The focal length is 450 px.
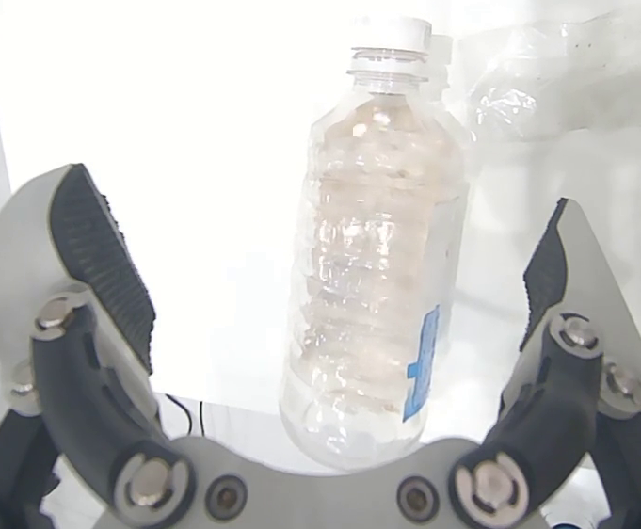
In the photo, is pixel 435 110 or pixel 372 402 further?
pixel 372 402

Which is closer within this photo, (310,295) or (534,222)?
(534,222)

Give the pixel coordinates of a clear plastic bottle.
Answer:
(379, 246)

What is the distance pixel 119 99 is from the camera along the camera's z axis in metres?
0.240

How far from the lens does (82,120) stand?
9.98 inches

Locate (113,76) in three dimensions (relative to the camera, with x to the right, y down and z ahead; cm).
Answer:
(-11.6, -10.3, 23.6)

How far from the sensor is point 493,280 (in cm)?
21.3

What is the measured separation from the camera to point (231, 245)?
9.81 inches

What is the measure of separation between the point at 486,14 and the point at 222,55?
125 mm

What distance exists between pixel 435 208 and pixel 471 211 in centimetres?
2.0

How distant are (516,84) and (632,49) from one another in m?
0.045

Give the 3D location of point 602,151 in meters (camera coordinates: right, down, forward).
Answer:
(0.118, -0.046, 0.178)

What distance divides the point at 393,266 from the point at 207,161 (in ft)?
0.368

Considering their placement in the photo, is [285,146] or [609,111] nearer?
[609,111]

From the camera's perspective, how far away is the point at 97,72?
23.8 cm

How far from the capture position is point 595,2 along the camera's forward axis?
0.157m

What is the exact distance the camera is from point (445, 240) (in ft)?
0.665

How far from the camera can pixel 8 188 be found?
114.2 cm
